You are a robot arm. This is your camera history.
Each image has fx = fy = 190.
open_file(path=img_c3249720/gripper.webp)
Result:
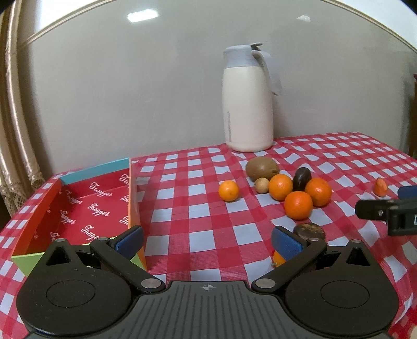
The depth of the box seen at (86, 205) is 31 cm.
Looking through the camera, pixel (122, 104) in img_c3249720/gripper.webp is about 50 cm away.
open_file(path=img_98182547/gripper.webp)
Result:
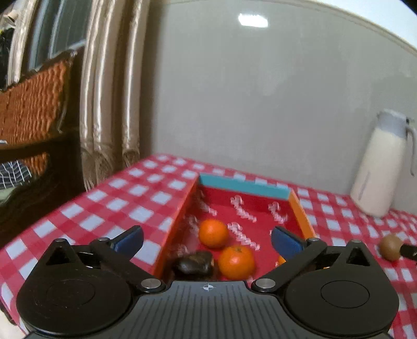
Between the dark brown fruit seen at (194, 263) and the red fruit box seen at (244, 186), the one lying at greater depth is the red fruit box.
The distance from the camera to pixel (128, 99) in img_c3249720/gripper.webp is 49 cm.
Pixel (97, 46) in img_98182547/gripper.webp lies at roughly 40 cm from the camera.
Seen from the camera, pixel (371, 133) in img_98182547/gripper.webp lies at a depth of 39 cm.
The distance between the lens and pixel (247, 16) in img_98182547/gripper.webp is 39 cm.
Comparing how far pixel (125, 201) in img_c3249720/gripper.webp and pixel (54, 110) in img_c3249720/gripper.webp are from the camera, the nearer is pixel (125, 201) in img_c3249720/gripper.webp.
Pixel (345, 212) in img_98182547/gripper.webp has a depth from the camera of 36 cm.
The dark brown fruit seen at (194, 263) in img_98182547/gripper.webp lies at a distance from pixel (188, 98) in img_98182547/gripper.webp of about 48 cm.
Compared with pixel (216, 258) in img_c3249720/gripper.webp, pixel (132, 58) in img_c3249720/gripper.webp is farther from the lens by 24 cm.
